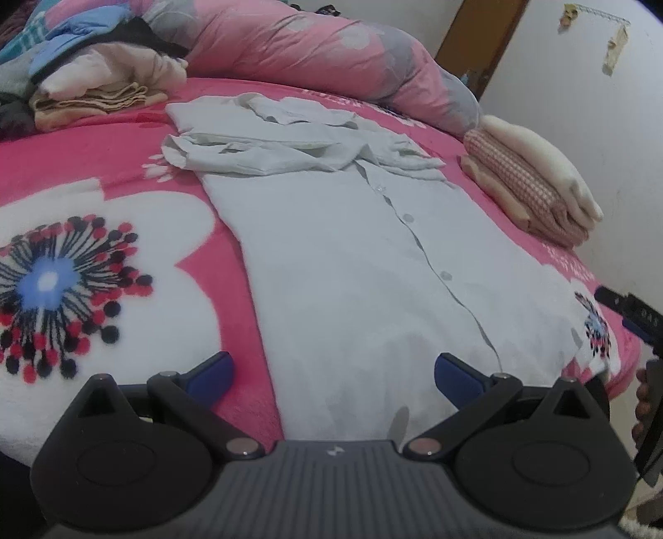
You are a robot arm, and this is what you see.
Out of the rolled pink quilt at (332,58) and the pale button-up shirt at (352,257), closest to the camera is the pale button-up shirt.
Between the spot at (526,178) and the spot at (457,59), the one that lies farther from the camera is the spot at (457,59).
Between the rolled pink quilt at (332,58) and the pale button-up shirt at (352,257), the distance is 640 mm.
